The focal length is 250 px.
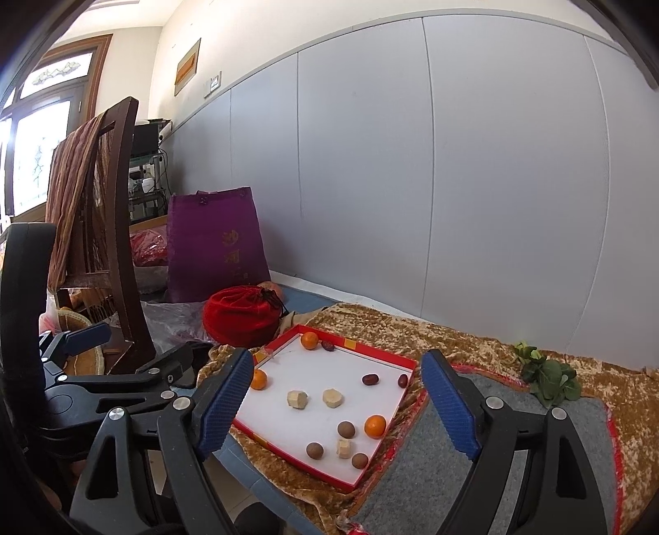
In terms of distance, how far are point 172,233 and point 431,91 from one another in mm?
657

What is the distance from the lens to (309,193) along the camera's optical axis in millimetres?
682

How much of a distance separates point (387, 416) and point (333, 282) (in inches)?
17.89

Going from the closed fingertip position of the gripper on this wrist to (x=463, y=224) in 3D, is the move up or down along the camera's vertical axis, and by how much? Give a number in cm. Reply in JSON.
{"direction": "up", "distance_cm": 15.9}

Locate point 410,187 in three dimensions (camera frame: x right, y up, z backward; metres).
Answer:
(0.162, 0.210, -0.509)

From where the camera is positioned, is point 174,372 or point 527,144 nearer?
point 174,372

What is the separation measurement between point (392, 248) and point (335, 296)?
0.672ft

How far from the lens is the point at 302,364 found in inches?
17.94

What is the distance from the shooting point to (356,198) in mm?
600

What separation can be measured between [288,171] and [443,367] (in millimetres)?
733

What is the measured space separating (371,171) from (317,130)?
205 millimetres

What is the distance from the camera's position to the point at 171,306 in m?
0.51

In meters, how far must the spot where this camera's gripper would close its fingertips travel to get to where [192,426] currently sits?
0.08

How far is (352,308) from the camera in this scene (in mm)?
609

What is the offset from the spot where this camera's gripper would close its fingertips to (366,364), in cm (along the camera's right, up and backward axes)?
(5.5, -11.5, -32.8)

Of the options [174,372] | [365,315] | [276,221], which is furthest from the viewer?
[276,221]

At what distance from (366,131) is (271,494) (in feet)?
2.29

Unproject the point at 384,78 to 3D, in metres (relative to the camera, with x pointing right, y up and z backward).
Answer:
(0.110, 0.470, -0.434)

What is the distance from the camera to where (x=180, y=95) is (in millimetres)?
1019

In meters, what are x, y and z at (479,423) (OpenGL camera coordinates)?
(0.048, -0.047, -0.066)

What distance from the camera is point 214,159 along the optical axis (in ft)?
3.03

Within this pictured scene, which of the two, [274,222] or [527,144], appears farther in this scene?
[274,222]

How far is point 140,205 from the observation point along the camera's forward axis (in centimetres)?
115.1

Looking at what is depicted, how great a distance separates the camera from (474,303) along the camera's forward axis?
505 millimetres

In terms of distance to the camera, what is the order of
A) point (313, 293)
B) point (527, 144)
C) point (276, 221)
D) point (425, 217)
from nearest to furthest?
point (527, 144) → point (425, 217) → point (313, 293) → point (276, 221)

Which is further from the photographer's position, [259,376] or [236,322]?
[236,322]

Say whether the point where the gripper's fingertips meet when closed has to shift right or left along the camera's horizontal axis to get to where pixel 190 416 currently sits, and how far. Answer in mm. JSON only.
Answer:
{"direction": "left", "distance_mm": 51}
